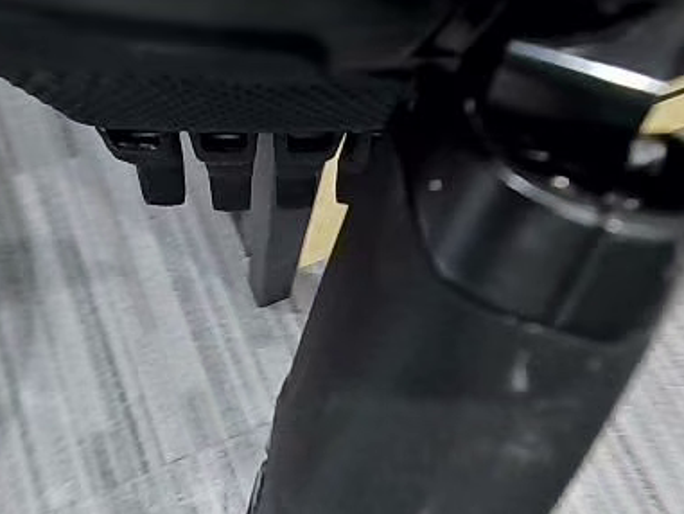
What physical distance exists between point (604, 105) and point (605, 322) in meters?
0.020

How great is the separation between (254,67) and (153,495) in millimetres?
586

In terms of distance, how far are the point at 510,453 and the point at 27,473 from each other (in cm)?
62.9

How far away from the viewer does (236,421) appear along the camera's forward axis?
577mm

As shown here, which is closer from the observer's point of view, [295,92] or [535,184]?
[535,184]

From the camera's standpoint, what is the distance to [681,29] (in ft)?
0.187

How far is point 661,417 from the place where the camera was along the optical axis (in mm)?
619

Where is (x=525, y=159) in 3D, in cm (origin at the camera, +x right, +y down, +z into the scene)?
(1.7, -0.9, 5.3)

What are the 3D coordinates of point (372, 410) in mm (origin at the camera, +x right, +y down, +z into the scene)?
(4, 19, 66)

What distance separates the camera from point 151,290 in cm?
61.9

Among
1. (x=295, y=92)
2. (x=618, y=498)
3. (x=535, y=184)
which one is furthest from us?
(x=618, y=498)

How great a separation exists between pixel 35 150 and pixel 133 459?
1.344 feet

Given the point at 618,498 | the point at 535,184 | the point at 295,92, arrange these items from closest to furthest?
the point at 535,184 < the point at 295,92 < the point at 618,498

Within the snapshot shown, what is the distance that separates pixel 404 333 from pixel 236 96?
3.9 centimetres

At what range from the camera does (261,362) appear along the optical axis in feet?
1.967

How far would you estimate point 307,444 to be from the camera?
7.5 cm

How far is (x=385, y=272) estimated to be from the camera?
62 millimetres

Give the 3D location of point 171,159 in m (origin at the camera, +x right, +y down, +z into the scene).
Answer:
(-0.042, -0.024, 0.129)

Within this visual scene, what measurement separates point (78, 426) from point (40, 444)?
0.141 ft

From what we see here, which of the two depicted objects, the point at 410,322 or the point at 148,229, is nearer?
the point at 410,322

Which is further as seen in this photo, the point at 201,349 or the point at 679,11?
the point at 201,349

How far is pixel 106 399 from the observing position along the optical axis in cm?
57.3

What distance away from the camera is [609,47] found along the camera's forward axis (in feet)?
0.182
